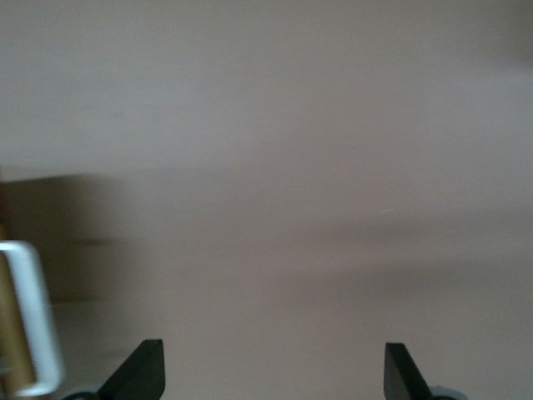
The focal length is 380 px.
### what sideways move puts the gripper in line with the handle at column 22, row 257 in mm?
270 to the left

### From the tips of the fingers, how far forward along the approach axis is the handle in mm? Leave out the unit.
215

